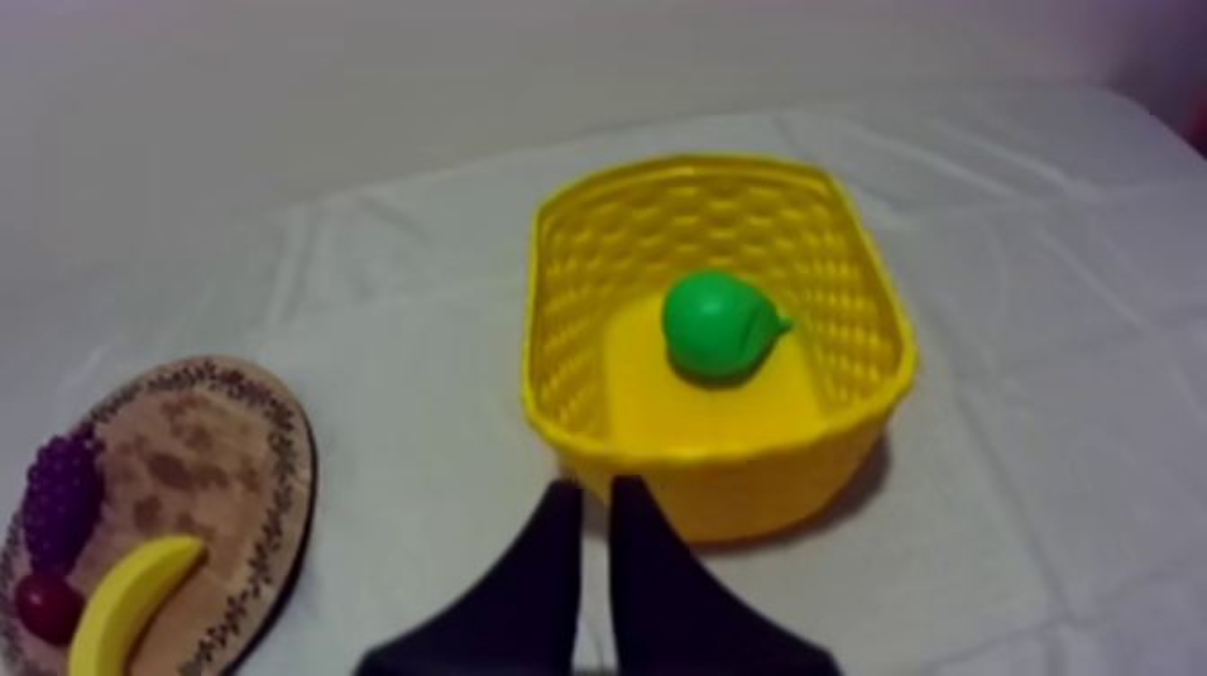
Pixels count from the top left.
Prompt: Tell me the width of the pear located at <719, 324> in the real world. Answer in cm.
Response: 7.1 cm wide.

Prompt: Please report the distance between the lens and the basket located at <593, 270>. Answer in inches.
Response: The camera is 17.3 in from the basket located at <593, 270>.

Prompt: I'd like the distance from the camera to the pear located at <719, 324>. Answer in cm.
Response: Around 40.3 cm.

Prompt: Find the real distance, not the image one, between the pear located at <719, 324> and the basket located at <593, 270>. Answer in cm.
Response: 9.0 cm

